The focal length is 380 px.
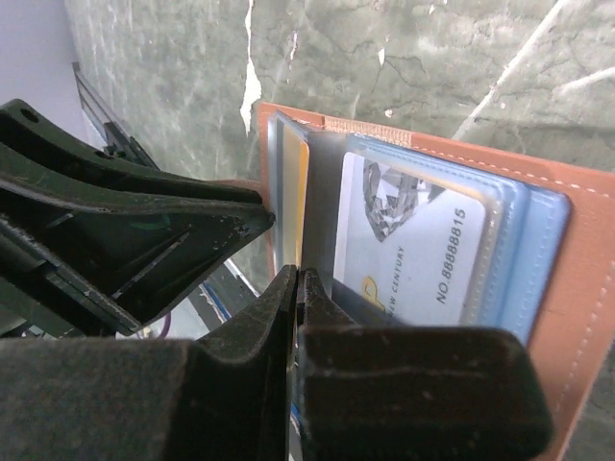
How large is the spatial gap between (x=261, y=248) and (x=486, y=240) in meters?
0.161

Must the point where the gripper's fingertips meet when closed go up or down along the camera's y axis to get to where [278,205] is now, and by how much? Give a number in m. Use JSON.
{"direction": "up", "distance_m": 0.027}

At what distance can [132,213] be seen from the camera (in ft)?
0.502

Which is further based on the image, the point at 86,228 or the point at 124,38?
the point at 124,38

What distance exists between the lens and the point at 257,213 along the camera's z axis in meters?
0.183

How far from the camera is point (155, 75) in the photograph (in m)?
0.298

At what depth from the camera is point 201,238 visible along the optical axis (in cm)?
17.8

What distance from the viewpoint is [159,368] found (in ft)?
0.104

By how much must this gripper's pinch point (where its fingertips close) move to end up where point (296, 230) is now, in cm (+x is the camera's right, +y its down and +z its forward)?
(-0.4, -1.6, 0.3)

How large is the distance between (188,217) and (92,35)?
395mm

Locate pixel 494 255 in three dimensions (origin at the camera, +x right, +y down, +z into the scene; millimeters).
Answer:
(41, 6, 85)

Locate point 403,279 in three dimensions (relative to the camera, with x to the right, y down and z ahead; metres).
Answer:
(0.025, 0.015, 0.107)

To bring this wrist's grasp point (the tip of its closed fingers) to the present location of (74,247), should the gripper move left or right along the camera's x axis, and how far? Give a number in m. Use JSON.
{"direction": "left", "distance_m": 0.092}

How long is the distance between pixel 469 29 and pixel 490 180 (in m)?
0.042

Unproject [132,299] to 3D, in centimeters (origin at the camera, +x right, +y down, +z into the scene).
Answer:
(-8.3, 3.2, 17.0)

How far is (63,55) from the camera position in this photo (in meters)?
0.565

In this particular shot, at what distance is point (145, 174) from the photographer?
0.179 m

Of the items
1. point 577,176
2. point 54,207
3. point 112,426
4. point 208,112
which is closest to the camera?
point 112,426

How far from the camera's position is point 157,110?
319 mm

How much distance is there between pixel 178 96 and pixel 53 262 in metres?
0.167

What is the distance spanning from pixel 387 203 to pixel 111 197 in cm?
11.1

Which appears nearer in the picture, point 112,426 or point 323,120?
point 112,426

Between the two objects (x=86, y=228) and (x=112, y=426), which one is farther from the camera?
(x=86, y=228)

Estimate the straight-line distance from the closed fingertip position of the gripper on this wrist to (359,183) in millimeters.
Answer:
50

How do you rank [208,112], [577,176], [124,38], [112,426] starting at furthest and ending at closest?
[124,38]
[208,112]
[577,176]
[112,426]

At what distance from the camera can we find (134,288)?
6.72 inches

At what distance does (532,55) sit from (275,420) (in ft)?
0.314
